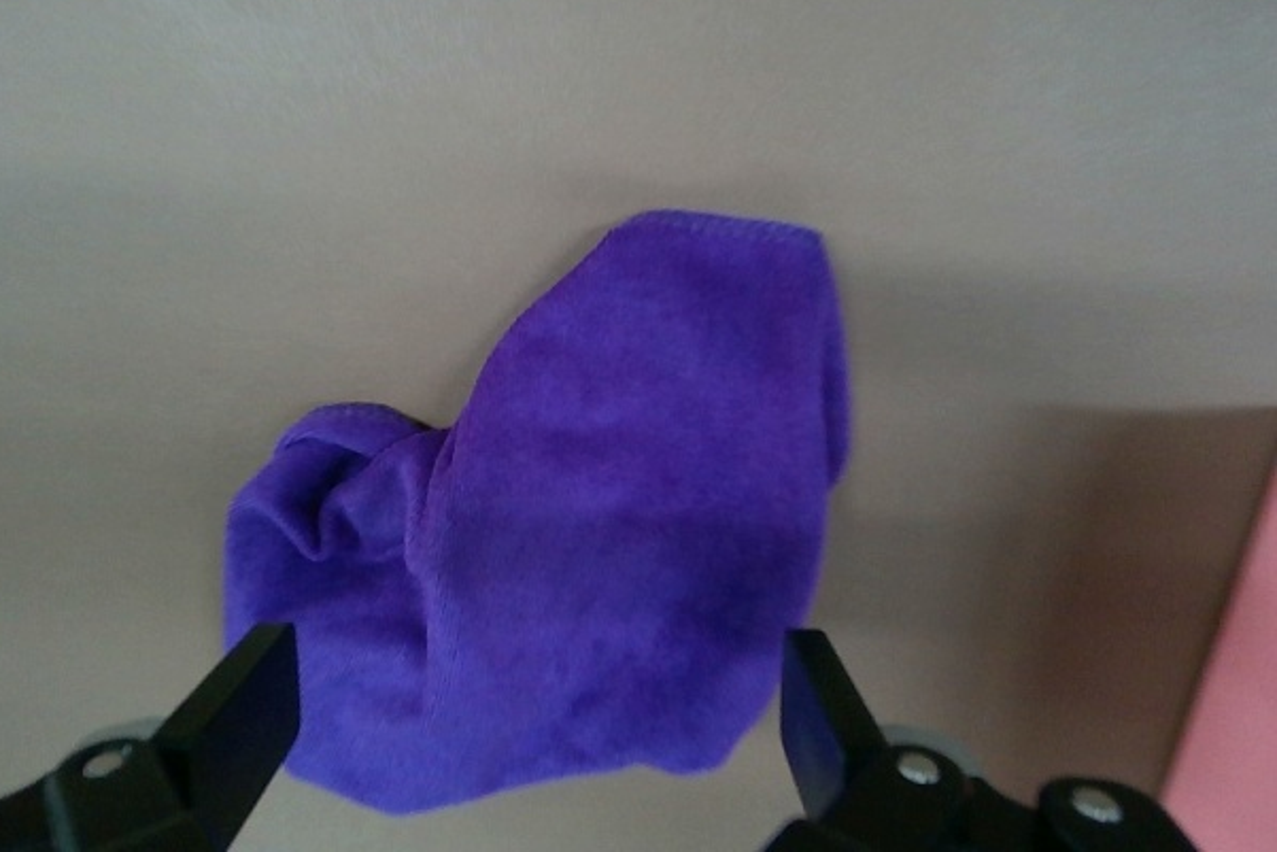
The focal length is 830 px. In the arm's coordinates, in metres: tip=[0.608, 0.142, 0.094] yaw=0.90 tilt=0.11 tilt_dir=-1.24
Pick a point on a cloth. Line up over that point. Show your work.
Cloth: pixel (564, 510)
Spot straight below the gripper: (577, 497)
Gap right in the picture ≈ -0.005 m
Gap up in the picture ≈ -0.004 m
Picture right, in the arm's axes = (cos(yaw), sin(yaw)) = (cos(0.90), sin(0.90)) = (0.622, 0.783)
Picture up, in the arm's axes = (-sin(yaw), cos(yaw)) = (-0.783, 0.622)
Move = gap right * picture right + gap up * picture up = -0.005 * (0.622, 0.783) + (-0.004) * (-0.783, 0.622) = (0.000, -0.006) m
New position = tip + move = (0.608, 0.142) + (0.000, -0.006) = (0.608, 0.136) m
Length of the move = sqrt(0.000^2 + (-0.006)^2) = 0.006 m
Already lined up (within 0.02 m)? 0.006 < 0.02, so yes
